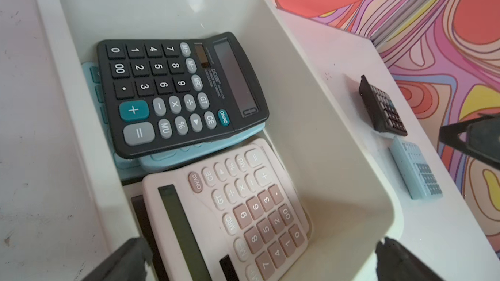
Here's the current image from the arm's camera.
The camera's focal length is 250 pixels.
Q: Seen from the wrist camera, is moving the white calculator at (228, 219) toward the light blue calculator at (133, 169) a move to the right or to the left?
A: left
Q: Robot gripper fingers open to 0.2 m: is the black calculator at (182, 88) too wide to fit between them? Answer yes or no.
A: no
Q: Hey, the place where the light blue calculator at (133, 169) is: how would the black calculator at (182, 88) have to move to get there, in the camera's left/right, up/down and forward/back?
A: 0.032 m left, then 0.068 m down, then 0.033 m back
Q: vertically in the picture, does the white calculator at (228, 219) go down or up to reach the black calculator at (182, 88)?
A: up
